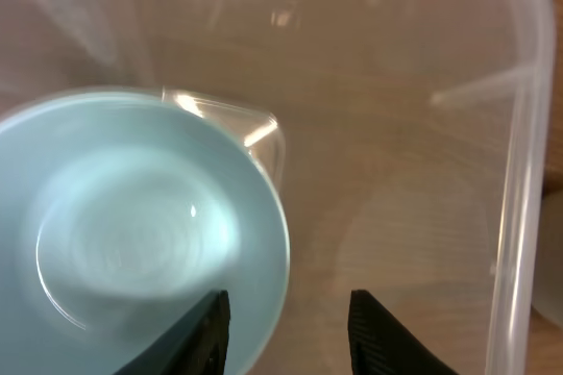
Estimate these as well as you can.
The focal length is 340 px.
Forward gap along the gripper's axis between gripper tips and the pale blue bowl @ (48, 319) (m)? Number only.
0.027
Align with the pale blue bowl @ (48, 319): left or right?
left
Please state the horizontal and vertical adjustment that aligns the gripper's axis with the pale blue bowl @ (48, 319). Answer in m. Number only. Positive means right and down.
[-0.094, 0.033]
